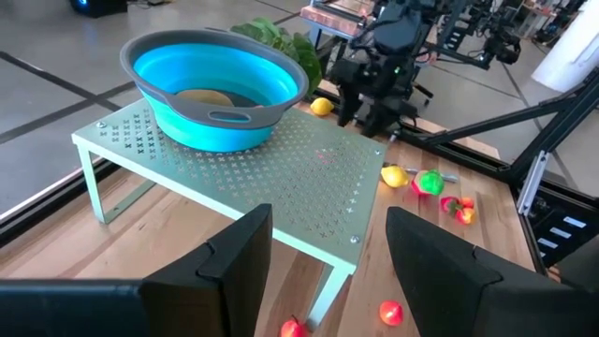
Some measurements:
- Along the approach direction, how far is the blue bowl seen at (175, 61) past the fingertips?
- Approx. 309 millimetres.
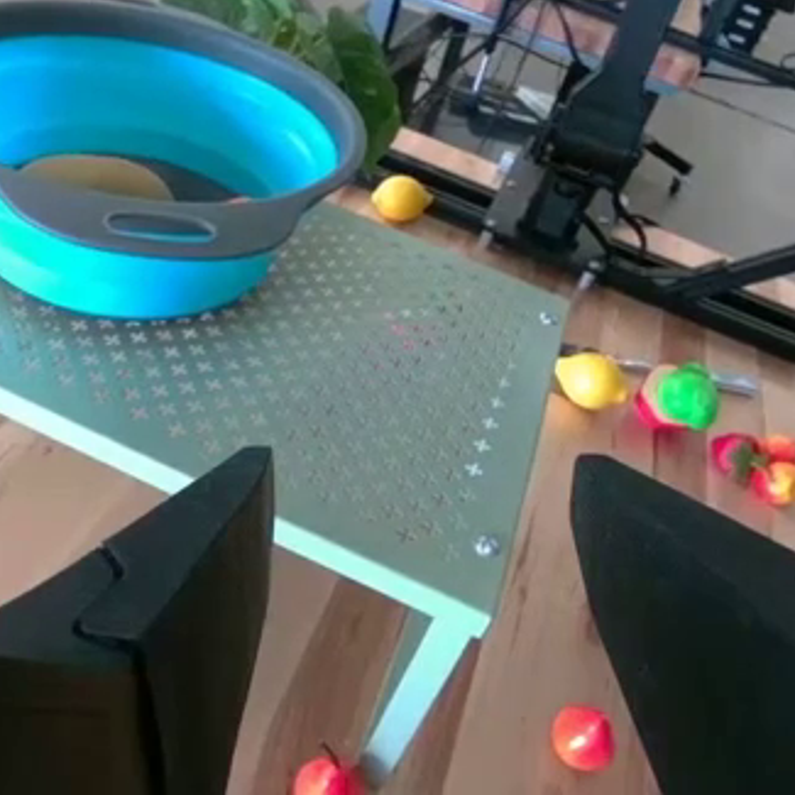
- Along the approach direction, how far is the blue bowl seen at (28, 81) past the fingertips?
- Approx. 313 millimetres.
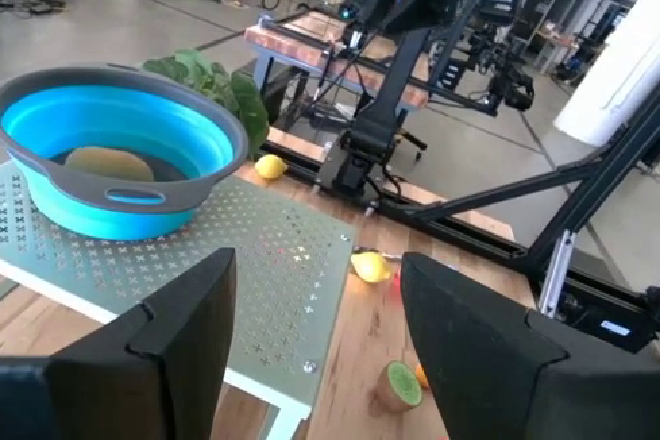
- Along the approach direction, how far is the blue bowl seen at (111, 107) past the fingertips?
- Approx. 329 millimetres.
